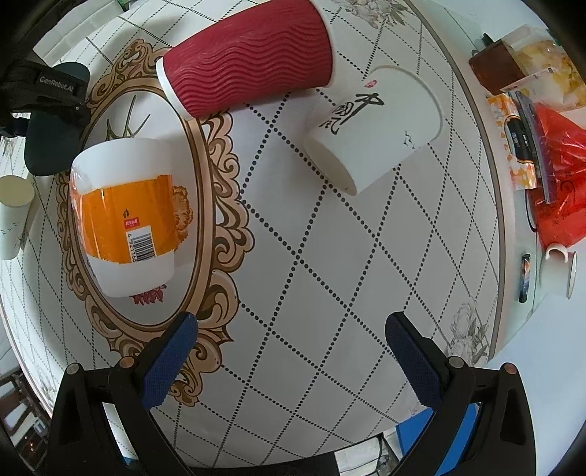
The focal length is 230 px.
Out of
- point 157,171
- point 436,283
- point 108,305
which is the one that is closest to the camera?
point 157,171

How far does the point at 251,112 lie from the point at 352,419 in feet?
1.310

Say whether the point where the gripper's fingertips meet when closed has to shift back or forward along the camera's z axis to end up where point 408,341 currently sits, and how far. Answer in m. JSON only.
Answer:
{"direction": "back", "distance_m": 0.049}

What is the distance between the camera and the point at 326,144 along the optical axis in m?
0.141

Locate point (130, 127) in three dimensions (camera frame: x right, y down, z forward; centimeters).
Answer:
(-17.7, -13.3, 17.5)

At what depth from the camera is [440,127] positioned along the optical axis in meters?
0.144

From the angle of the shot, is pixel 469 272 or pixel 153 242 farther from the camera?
pixel 469 272

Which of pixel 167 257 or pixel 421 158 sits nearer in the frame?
pixel 167 257

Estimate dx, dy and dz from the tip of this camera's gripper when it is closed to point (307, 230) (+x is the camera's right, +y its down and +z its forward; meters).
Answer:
(0.014, -0.053, 0.080)

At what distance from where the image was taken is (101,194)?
10.1cm

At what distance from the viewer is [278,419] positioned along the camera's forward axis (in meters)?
0.226

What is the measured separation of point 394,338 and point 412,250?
6.35 inches

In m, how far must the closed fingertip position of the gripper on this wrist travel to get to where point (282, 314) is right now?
0.090

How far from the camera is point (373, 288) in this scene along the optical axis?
0.733 feet

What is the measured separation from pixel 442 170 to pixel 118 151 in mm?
325

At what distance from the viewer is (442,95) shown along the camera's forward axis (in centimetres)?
21.5

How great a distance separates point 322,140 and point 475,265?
0.282 metres

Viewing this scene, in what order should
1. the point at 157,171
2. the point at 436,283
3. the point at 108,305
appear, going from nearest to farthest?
the point at 157,171
the point at 108,305
the point at 436,283

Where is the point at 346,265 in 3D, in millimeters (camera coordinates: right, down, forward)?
(54, 17, 217)

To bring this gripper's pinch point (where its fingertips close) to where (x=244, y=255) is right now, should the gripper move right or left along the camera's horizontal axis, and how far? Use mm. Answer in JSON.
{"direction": "left", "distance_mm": 44}

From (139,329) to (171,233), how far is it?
13.6cm

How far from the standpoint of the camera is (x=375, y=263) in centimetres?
22.1

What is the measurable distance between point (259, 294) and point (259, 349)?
0.197 feet

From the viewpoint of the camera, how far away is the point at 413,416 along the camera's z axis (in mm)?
260

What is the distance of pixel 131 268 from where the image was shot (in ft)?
0.410

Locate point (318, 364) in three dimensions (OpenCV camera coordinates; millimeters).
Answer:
(30, 128, 224)

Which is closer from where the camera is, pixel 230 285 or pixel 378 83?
pixel 378 83
